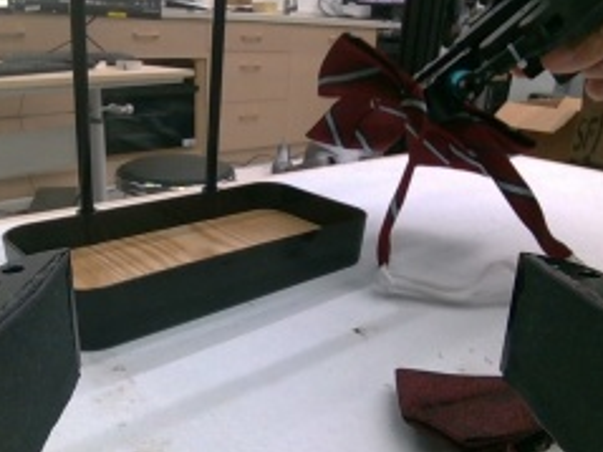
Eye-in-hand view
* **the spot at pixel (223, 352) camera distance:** 0.240 m.
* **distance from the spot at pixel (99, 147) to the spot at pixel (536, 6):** 1.851 m.
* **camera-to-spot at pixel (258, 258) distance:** 0.282 m.
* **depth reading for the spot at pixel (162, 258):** 0.309 m.
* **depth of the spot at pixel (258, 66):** 3.115 m.
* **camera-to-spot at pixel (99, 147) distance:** 1.941 m.
